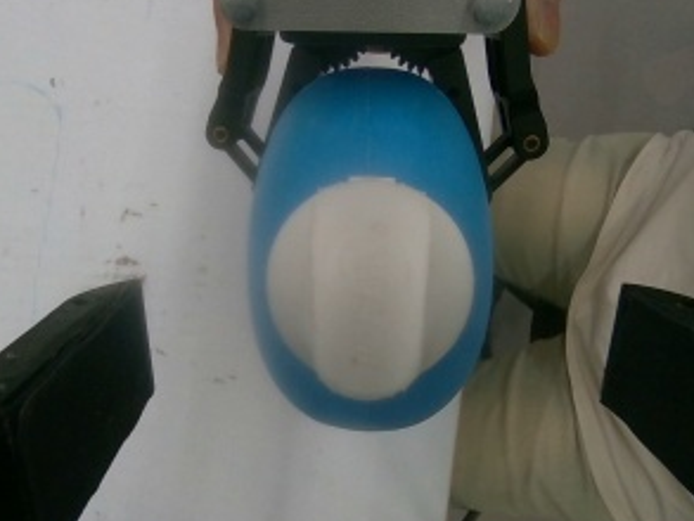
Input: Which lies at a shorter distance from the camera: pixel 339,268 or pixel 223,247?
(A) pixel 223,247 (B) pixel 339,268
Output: B
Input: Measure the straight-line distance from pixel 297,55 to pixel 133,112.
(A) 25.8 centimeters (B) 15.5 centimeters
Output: A
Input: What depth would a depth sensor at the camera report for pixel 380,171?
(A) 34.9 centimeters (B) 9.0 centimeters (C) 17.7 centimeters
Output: B
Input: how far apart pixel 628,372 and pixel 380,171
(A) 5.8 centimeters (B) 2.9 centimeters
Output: A
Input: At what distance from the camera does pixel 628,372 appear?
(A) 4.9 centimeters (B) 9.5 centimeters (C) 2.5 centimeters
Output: B
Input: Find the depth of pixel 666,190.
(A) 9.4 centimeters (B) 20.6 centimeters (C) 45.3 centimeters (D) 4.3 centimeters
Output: C
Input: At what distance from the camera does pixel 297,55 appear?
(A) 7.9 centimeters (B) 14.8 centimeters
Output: B
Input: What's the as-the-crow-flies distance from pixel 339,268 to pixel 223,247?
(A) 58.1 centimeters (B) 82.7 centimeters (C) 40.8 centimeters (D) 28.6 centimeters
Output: D
